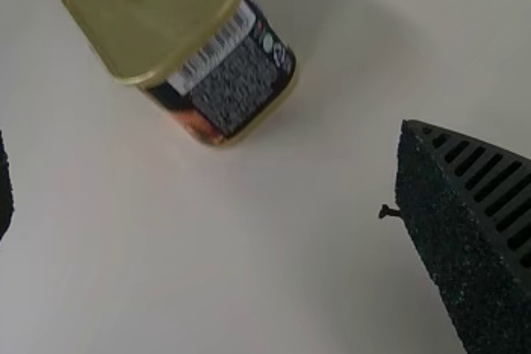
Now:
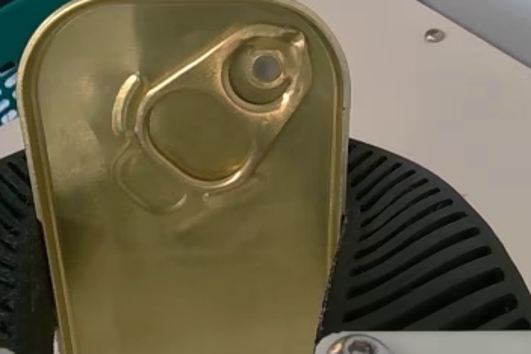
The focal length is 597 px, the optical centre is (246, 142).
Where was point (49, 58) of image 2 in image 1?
moved
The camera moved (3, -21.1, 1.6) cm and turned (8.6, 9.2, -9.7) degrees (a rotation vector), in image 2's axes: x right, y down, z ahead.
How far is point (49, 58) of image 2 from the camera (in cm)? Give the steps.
Match in image 1: it moved, so can't triangulate
Depth by eye ≈ 9.1 cm
